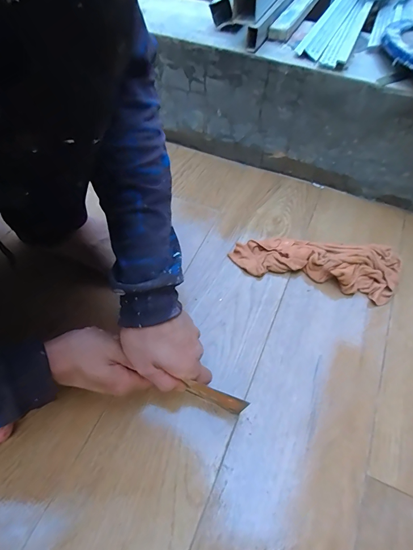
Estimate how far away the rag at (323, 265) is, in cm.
49.2
